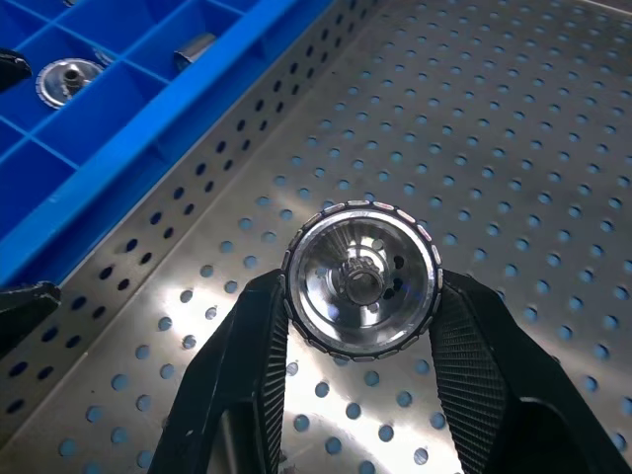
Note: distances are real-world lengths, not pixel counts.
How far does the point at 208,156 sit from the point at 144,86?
0.203 feet

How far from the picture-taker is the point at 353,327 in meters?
0.091

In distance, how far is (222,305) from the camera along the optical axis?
0.193 m

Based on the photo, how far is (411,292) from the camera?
0.089m

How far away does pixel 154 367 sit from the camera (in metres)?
0.180

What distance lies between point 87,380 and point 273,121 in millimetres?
165

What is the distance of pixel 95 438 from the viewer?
6.60 inches

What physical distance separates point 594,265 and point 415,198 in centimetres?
9.5

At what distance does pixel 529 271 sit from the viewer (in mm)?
197

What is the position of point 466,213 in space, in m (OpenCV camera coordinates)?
(0.084, -0.013, 0.213)

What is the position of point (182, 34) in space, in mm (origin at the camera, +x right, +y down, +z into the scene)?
(-76, -119, 228)

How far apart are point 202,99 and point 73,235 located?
0.080m

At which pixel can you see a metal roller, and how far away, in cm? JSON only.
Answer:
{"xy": [362, 276], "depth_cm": 9.0}

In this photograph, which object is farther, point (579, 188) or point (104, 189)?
point (579, 188)

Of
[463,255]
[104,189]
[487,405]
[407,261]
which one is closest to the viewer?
[487,405]

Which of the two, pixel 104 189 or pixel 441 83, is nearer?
pixel 104 189

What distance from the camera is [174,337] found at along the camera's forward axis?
18.6 centimetres

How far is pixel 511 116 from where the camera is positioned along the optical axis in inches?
9.46
